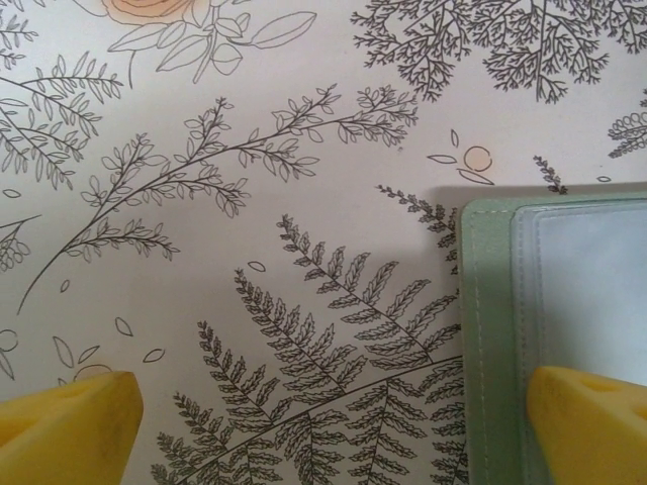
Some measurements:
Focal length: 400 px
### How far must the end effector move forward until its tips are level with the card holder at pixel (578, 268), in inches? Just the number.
0.6

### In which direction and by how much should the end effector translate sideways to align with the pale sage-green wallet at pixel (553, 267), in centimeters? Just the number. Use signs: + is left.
-5.5

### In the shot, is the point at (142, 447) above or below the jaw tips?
below

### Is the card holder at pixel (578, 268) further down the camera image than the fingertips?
no

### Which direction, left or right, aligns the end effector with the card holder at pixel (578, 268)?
right

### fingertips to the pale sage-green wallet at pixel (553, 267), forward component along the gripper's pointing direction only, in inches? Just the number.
0.6

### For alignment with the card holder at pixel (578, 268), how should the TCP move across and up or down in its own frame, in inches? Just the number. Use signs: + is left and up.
[-2.4, 0.9]

